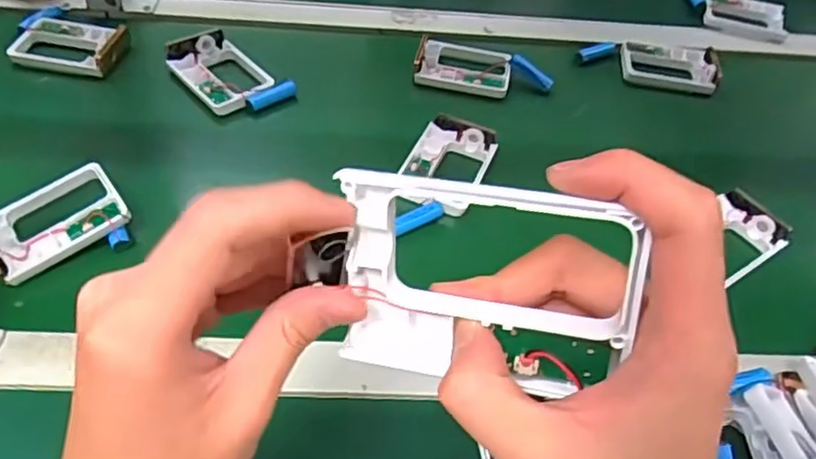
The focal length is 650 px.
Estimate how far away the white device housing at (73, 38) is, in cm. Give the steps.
Edge pixels: (12, 43), (124, 52)
Actual size ≈ 11.1 cm
Size in the image = sqrt((124 - 12)^2 + (52 - 43)^2) = 112 px
Depth = focal length * actual size / size in the image = 650 * 11.1 / 112 = 64.4 cm
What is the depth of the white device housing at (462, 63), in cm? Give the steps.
Edge pixels: (415, 58), (511, 77)
Actual size ≈ 10.2 cm
Size in the image = sqrt((511 - 415)^2 + (77 - 58)^2) = 98 px
Depth = focal length * actual size / size in the image = 650 * 10.2 / 98 = 67.7 cm
